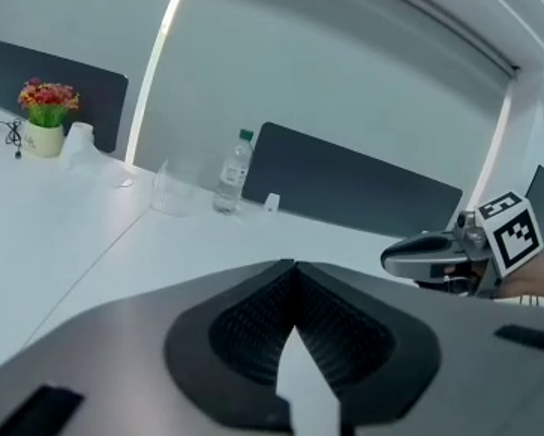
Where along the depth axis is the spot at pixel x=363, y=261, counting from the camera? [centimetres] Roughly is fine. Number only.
58
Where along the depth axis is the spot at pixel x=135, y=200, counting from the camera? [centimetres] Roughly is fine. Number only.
49
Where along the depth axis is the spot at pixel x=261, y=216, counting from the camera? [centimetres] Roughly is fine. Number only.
64
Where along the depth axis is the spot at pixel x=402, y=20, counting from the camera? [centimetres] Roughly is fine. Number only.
62
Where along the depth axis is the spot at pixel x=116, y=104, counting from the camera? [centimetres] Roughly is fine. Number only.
52
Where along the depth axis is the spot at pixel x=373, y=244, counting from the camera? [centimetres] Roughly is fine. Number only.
69
